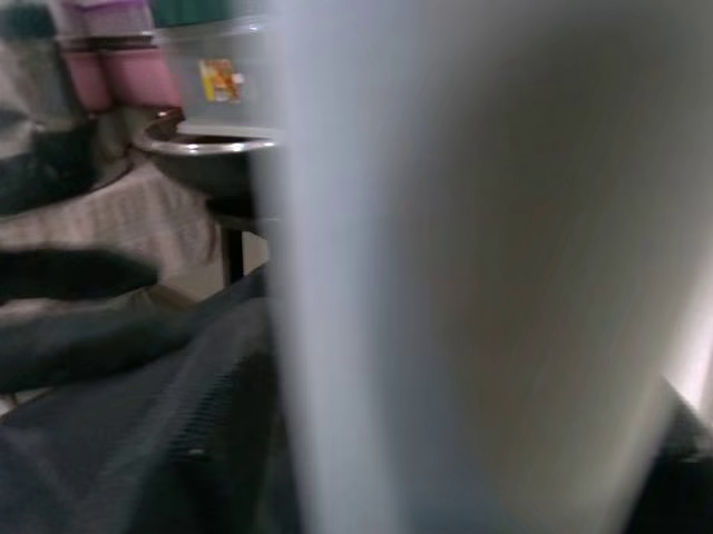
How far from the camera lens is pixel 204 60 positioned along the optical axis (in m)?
0.587

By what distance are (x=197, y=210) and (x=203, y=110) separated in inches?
8.45

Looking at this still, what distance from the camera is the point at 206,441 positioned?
6.2 cm

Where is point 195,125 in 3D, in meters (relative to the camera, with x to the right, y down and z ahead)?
(-0.241, -0.209, 0.673)

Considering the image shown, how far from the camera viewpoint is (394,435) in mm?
61

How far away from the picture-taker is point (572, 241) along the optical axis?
55 mm

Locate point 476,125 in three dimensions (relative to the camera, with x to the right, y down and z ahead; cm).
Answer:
(1.3, -1.5, 4.9)

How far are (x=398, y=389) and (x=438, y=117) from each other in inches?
1.35

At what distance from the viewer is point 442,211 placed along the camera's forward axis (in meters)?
0.052

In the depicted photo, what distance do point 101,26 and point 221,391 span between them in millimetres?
919

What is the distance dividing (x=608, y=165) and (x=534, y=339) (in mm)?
23

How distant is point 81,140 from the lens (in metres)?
0.759

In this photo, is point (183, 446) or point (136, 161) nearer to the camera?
point (183, 446)

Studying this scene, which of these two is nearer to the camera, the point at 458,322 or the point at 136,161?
the point at 458,322

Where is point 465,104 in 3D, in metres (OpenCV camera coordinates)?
(0.012, -0.017, 0.048)

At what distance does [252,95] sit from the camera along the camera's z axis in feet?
1.865

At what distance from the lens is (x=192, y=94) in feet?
2.113

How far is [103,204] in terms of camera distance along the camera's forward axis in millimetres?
724

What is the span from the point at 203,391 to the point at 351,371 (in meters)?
0.024

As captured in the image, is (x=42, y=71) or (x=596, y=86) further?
(x=42, y=71)
